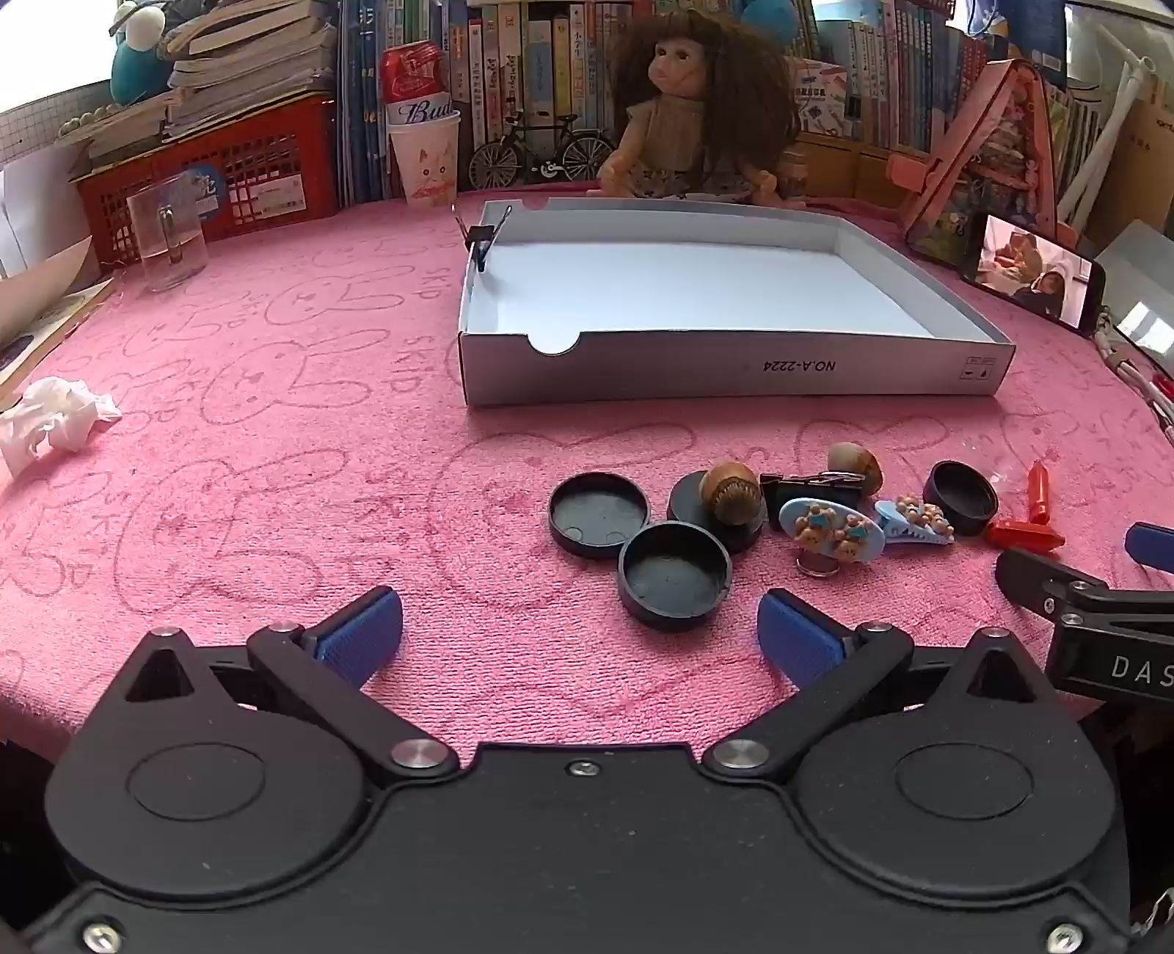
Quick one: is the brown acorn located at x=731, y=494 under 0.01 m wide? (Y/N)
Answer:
N.
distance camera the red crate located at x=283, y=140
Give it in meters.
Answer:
0.462 m.
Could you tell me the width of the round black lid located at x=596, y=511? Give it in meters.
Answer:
0.033 m.
